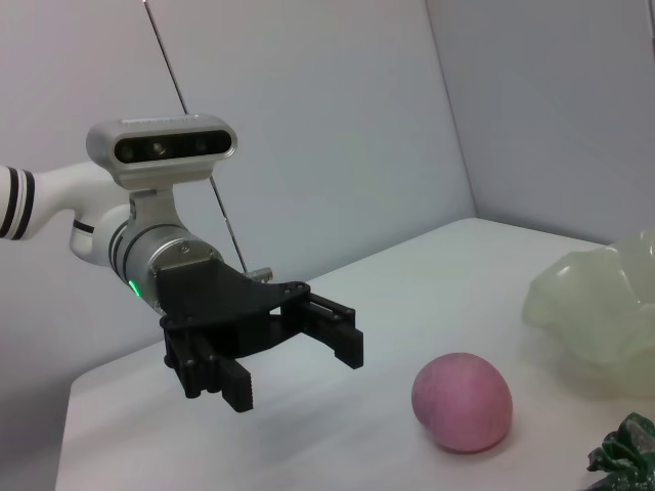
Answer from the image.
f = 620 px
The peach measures 6 centimeters across.
